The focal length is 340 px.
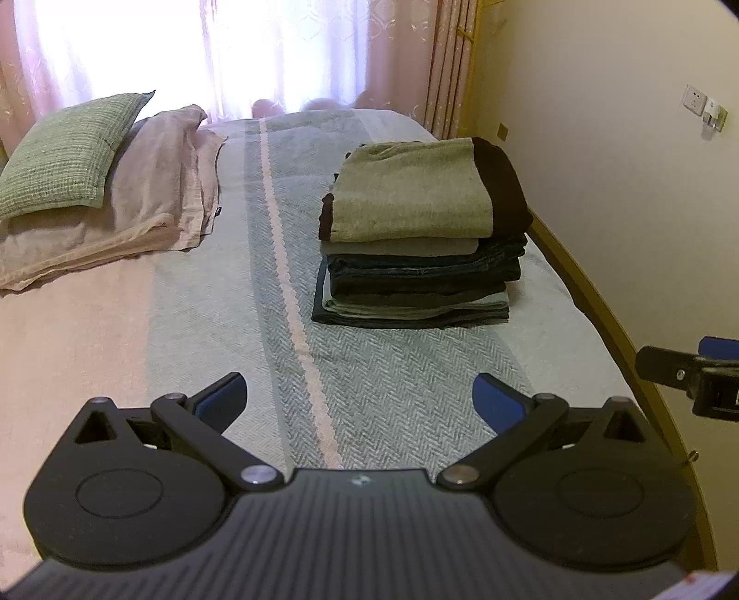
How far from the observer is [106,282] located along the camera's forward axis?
0.618 m

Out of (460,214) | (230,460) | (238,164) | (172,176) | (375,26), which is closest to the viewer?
(230,460)

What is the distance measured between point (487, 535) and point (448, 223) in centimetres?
44.3

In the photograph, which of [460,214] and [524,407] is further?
[460,214]

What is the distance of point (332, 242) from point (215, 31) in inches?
57.68

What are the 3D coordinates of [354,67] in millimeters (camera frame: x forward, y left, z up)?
(1403, 67, 1185)

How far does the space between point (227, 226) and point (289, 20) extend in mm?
1202

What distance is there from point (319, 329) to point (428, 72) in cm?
163.5

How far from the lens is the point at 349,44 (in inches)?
51.43

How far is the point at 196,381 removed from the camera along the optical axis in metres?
0.503

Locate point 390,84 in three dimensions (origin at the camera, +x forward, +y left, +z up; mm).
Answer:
(1525, -116, 1161)

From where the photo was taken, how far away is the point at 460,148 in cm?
51.7

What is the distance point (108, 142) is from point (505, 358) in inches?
37.41

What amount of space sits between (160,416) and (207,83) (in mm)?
1788

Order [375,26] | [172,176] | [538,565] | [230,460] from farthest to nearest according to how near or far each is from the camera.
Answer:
[375,26] > [172,176] > [230,460] > [538,565]

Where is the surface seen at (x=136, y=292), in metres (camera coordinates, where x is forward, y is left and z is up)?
(0.613, 0.488, 0.033)

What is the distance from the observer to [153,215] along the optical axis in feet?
2.030

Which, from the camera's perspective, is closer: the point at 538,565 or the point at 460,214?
the point at 538,565

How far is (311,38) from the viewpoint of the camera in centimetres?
124.5

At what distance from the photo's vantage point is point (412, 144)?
21.51 inches

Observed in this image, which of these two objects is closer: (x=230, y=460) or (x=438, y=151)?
(x=230, y=460)

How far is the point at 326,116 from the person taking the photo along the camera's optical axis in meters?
1.153

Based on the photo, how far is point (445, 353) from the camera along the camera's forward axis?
21.30 inches
